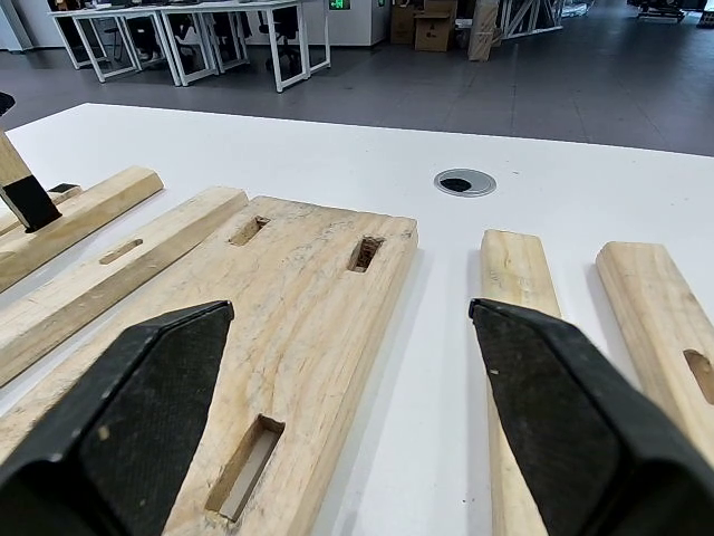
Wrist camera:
<question>dist point (x=492, y=444) to point (x=628, y=259)?
A. 23.0 cm B. 34.1 cm C. 15.6 cm</question>
<answer>C</answer>
<question>Point (x=492, y=444) is how far from the camera?
A. 14.5 cm B. 25.4 cm C. 44.4 cm</question>
<answer>A</answer>
<question>Please tell me the depth of point (x=628, y=259) as seen from the camera.
A. 37.9 cm B. 21.2 cm</question>
<answer>B</answer>
<question>What is the depth value of point (x=681, y=283)?
A. 133.6 cm B. 19.5 cm C. 37.0 cm D. 70.3 cm</question>
<answer>B</answer>
<question>From the camera, how far is point (x=473, y=163)?
A. 25.1 cm B. 37.0 cm</question>
<answer>B</answer>
<question>How far is point (x=493, y=470) from where the picture was taken?
A. 43.8 cm B. 13.8 cm C. 7.7 cm D. 24.6 cm</question>
<answer>B</answer>
